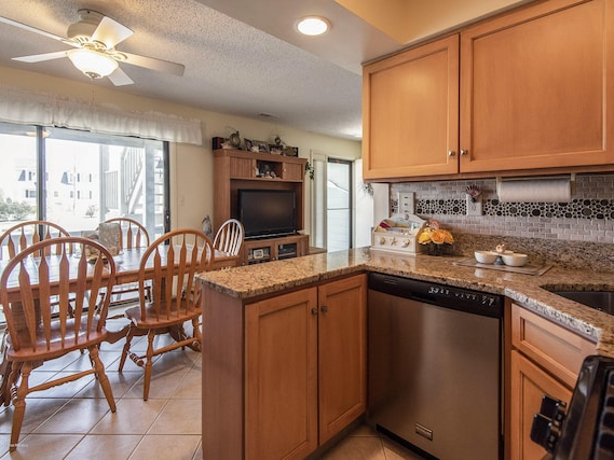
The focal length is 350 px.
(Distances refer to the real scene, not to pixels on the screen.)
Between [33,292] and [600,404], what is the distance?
7.40 feet

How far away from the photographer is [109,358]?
2566 mm

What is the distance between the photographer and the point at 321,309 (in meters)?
1.50

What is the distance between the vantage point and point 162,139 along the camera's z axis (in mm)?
3887

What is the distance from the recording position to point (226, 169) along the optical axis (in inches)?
168

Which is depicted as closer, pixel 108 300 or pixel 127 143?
pixel 108 300

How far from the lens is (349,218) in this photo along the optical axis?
6.75 m

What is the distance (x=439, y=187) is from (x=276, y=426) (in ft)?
5.22

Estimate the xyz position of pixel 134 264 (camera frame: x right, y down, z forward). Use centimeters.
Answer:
(-115, 23, 231)

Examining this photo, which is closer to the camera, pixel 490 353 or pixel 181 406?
pixel 490 353

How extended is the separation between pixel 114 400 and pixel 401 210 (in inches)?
82.8

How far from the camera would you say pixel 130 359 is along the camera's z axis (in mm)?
2529

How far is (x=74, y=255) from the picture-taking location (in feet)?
8.78

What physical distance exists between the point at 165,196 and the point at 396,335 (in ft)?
11.1

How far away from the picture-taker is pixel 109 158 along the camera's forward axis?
3.75 meters

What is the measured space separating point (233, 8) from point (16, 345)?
1.86 metres

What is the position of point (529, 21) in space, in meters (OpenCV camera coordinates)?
(0.94, -0.89, 1.47)

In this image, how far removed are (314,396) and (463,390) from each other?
61cm

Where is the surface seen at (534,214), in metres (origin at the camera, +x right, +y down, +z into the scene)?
(1.16, -0.08, 1.76)

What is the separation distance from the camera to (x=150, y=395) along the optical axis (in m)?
2.07

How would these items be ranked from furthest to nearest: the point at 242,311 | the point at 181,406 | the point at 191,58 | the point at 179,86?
the point at 179,86, the point at 191,58, the point at 181,406, the point at 242,311

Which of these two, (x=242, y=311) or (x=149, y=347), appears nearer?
(x=242, y=311)

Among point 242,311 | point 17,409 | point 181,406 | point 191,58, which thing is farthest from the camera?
point 191,58
